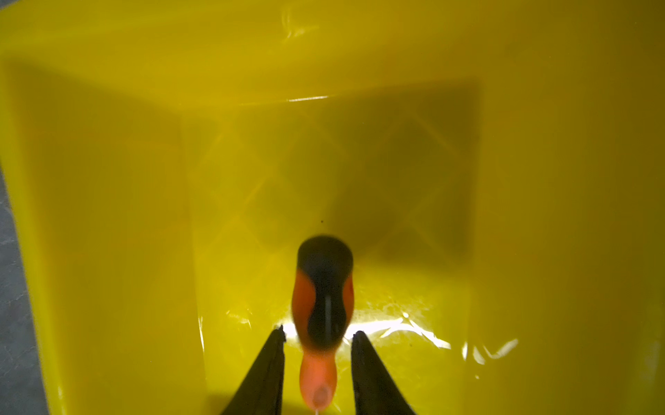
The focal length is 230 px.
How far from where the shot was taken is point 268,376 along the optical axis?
0.226 feet

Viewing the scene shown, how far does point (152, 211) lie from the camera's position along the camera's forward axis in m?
0.114

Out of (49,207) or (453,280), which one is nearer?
(49,207)

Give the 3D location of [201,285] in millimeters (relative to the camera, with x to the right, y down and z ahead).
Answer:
(-73, 46, 143)

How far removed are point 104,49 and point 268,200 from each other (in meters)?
0.080

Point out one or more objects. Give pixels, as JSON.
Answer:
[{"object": "screwdriver", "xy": [324, 287]}]

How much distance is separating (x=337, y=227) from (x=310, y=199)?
0.020 meters

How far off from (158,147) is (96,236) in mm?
45

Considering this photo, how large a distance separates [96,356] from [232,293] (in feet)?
0.199

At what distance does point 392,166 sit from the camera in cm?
11.4

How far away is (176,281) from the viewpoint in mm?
129

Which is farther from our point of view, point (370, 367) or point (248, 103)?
point (248, 103)

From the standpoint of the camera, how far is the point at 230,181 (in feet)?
0.426

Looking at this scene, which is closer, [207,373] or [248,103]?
[248,103]

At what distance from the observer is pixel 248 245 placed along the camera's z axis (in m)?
0.135

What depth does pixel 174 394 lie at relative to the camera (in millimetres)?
128

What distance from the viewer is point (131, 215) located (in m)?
0.104

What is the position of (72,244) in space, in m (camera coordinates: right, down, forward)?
(-0.090, 0.013, 0.085)
